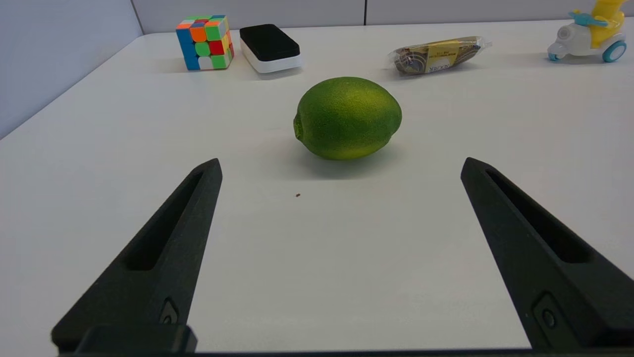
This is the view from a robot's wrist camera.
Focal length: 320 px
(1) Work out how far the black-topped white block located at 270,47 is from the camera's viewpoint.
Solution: 41.7 cm
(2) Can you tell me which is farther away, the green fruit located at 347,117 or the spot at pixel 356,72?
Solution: The spot at pixel 356,72
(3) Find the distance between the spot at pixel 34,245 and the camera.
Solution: 22.0 cm
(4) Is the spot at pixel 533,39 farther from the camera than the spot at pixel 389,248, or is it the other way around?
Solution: The spot at pixel 533,39
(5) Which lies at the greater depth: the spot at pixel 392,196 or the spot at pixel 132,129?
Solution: The spot at pixel 132,129
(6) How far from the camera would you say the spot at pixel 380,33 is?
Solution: 54.2 cm
